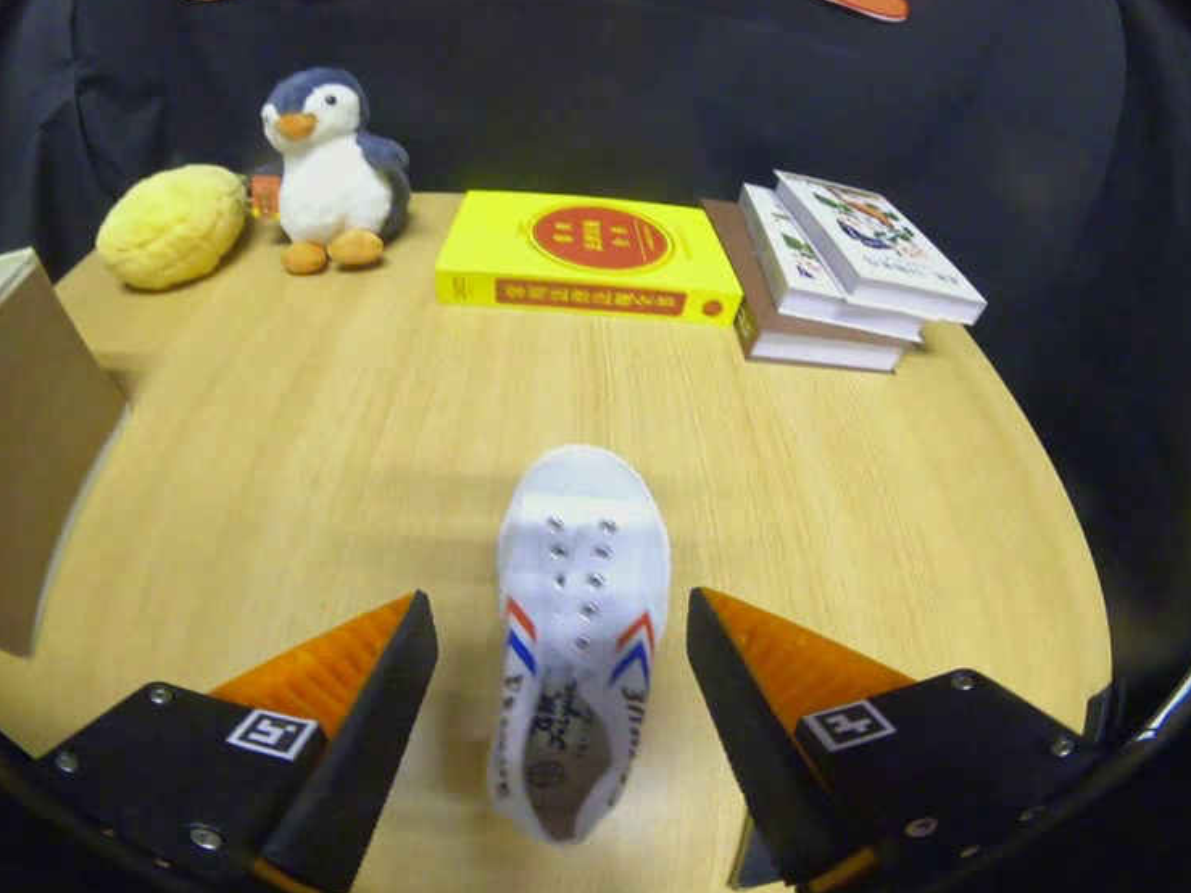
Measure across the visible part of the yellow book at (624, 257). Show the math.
Physical size ≈ 25.0 cm
Edge pixels: (443, 244), (731, 266)
Size in the image = √((731 − 443)² + (266 − 244)²) = 289 px
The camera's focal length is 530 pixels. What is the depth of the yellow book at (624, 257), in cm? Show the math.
Distance = focal length × physical size / size in the image = 530 × 25.0 / 289 = 45.8 cm
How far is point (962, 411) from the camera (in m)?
0.377
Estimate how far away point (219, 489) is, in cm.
28.1
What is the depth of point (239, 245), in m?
0.493
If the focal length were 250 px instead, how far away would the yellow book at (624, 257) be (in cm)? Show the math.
Distance = focal length × physical size / size in the image = 250 × 25.0 / 289 = 21.6 cm
